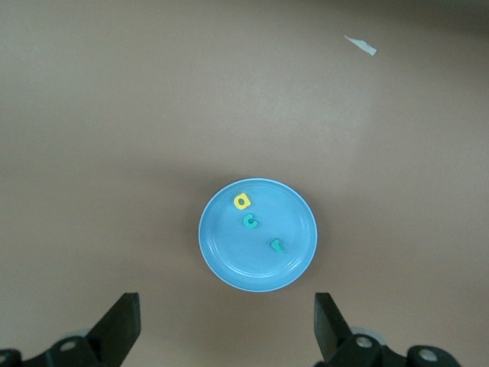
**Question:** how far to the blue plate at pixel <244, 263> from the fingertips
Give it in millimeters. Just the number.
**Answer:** 367

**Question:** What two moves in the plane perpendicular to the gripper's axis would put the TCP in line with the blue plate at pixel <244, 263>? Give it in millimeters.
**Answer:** 6 to the right; 104 down

